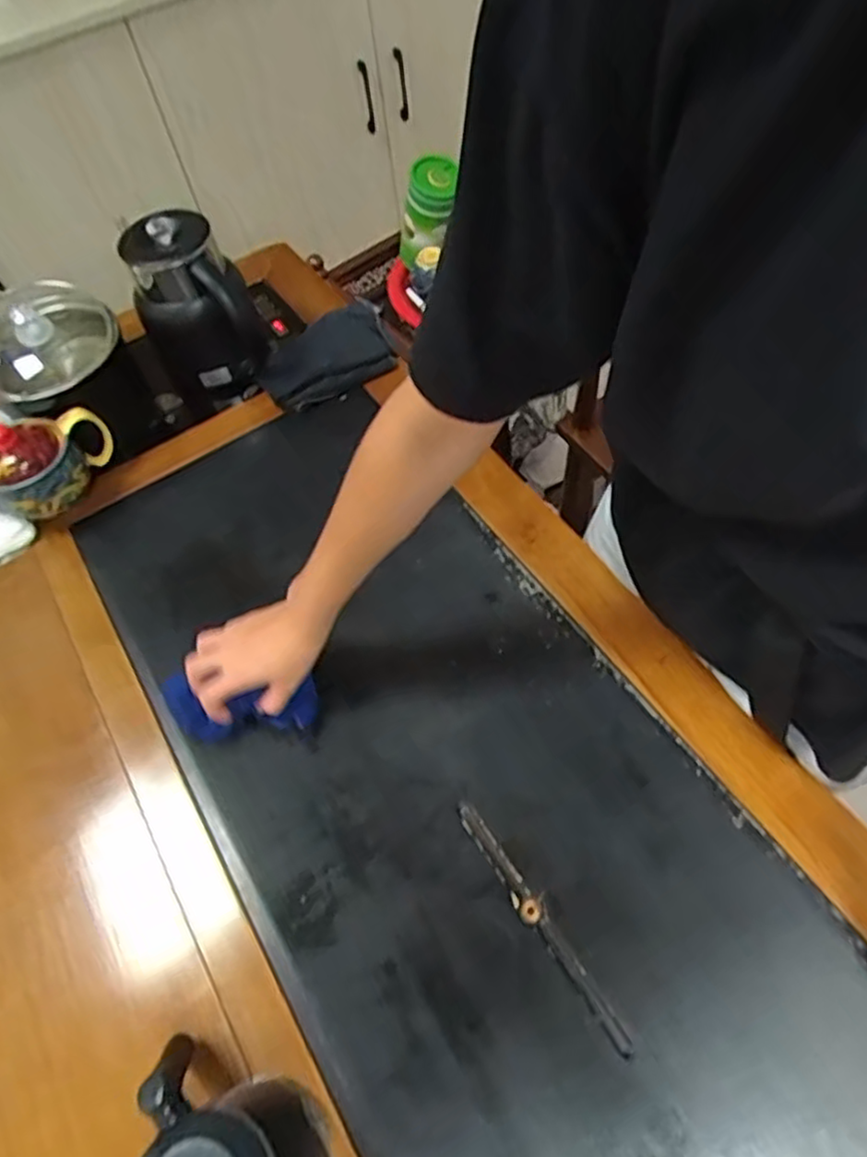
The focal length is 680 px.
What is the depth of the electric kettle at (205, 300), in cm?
79.5
